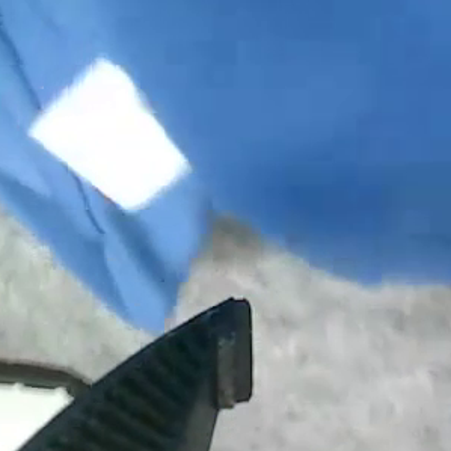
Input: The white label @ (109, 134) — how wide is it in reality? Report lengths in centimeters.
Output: 3.2 centimeters.
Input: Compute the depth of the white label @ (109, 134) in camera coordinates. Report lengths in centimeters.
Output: 15.5 centimeters.
